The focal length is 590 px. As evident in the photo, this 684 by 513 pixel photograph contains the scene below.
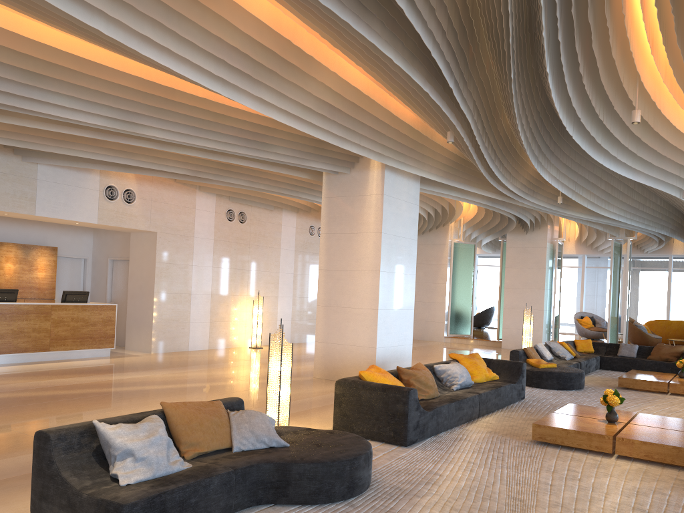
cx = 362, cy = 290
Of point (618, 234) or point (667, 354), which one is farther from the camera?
point (618, 234)

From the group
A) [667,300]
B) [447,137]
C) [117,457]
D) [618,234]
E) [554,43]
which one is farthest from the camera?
[667,300]

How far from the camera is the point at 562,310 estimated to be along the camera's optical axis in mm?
24885

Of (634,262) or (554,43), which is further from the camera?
(634,262)

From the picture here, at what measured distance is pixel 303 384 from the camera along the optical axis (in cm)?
949

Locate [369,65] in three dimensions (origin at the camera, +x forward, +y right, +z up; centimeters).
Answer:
(615, 7, 234)

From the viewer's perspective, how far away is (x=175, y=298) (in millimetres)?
13125

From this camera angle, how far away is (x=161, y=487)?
135 inches

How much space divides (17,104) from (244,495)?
5.70 metres

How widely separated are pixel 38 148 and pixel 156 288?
4120mm

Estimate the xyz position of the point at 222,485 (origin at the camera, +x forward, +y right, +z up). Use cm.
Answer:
(375, -89, -123)

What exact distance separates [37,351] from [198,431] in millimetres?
7893

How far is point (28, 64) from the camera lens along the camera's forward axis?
6.42 metres

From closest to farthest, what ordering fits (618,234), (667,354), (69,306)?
(69,306)
(667,354)
(618,234)

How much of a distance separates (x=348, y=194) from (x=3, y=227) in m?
7.75

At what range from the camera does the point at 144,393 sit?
8.05 meters

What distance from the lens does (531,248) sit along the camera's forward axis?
58.9ft

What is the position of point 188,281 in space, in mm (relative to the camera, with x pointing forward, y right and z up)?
(13406, -3949, 207)

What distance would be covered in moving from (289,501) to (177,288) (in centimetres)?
991

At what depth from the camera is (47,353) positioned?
425 inches

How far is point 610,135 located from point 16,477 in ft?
25.7

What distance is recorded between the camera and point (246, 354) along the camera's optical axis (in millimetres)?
13367
